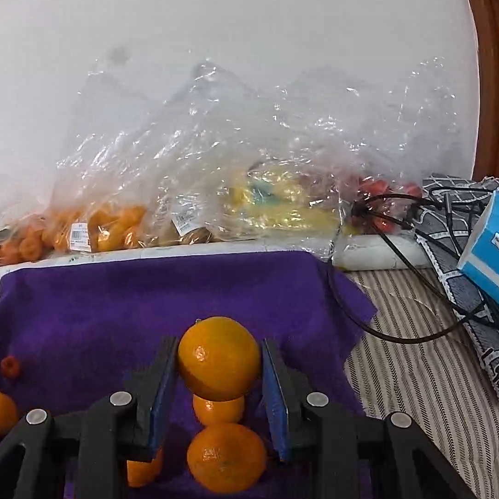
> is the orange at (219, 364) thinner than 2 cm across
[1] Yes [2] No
[2]
